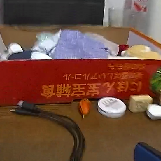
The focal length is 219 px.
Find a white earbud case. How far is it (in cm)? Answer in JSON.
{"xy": [156, 112], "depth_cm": 28.5}
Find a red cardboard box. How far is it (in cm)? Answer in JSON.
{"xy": [80, 82], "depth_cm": 30.1}
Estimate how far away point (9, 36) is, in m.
0.464
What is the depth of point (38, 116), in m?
0.286
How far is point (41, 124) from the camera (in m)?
0.273
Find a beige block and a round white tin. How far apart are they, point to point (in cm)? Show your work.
Beige block: at (139, 102), depth ≈ 29.9 cm
Round white tin: at (111, 106), depth ≈ 30.2 cm
Offset across the image ≈ 4.2 cm
Depth offset = 30.2 - 29.9 = 0.3 cm
Straight-line distance = √(offset across the image² + depth offset²) = √(4.2² + 0.3²) = 4.2 cm
